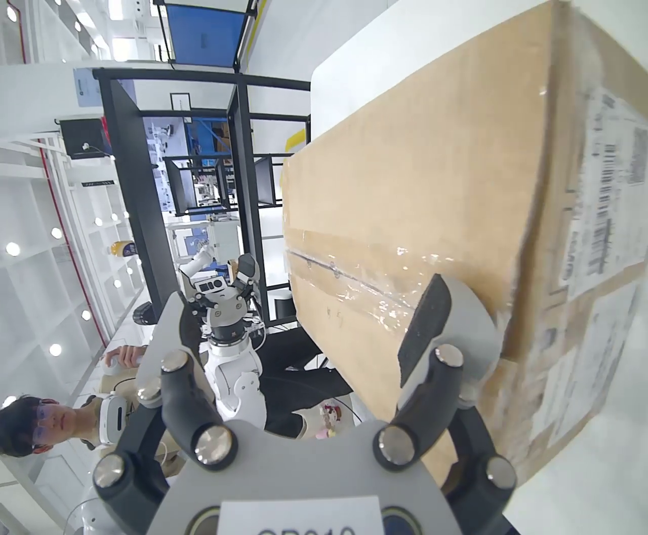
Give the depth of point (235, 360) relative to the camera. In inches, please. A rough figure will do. Looks like 18 in.
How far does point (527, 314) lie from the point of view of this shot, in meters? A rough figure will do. Point (527, 314) sits about 0.09 m away.
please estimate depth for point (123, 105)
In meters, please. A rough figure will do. The depth is 0.63 m.
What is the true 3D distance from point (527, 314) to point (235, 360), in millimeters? 465 mm
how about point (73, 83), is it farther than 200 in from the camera nope
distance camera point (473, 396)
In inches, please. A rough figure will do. Around 3 in.
